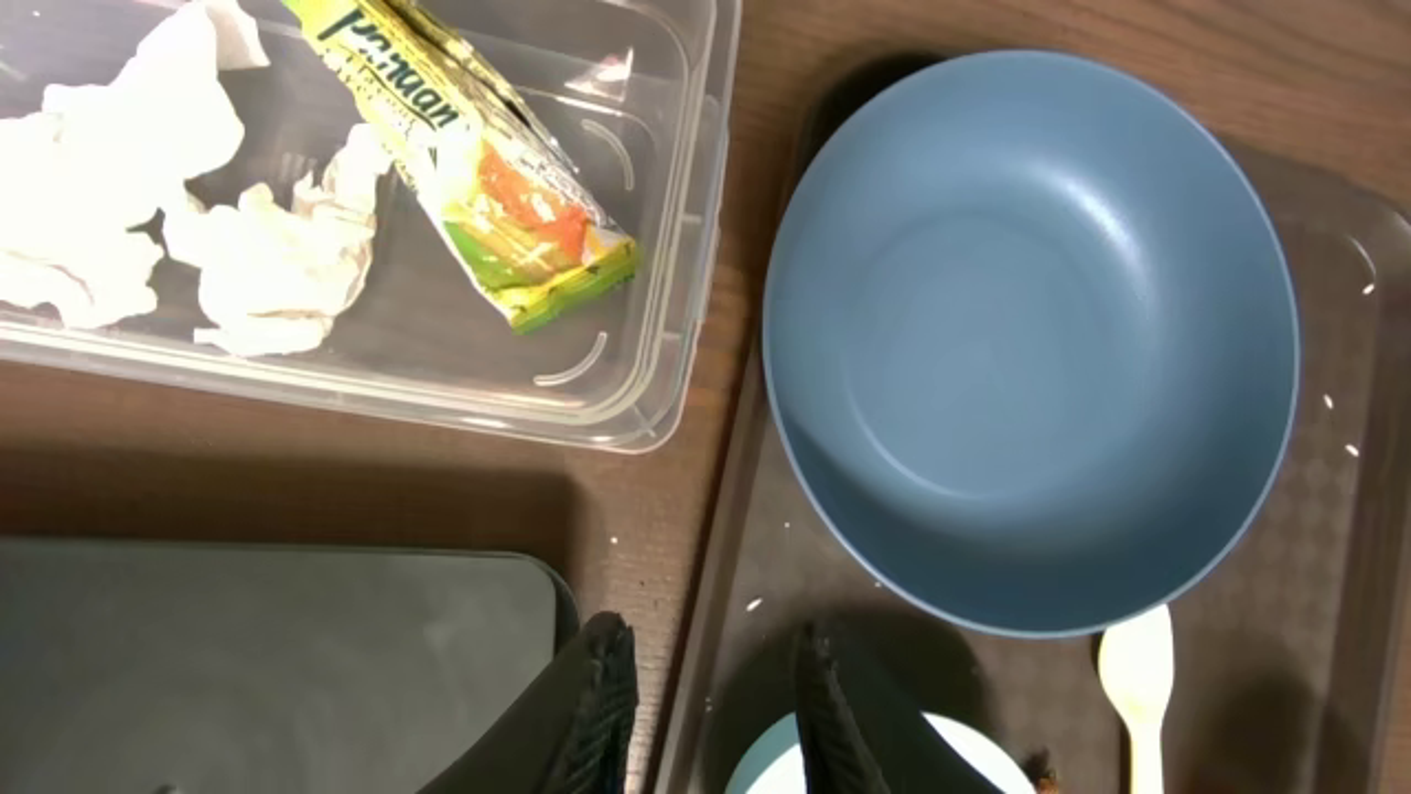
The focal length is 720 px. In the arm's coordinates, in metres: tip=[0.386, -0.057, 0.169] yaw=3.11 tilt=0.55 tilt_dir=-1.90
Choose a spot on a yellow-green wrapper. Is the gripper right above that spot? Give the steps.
Yellow-green wrapper: at (532, 234)
Where the gripper would land: (623, 518)
Error right in the image ≈ -0.035 m
Error up in the image ≈ 0.100 m
Image right, in the arm's axes = (cos(yaw), sin(yaw)) = (cos(3.11), sin(3.11)) = (-1.000, 0.032)
Image up, in the arm's axes = (-sin(yaw), cos(yaw)) = (-0.032, -1.000)
Move = error right · image right + error up · image up = -0.035 · (-1.000, 0.032) + 0.100 · (-0.032, -1.000) = (0.032, -0.101) m
New position = tip + move = (0.386, -0.057) + (0.032, -0.101) = (0.418, -0.158) m
Length of the move = √(0.032² + (-0.101)²) = 0.106 m
Lined up (within 0.02 m)? 0.106 ≥ 0.02, so no
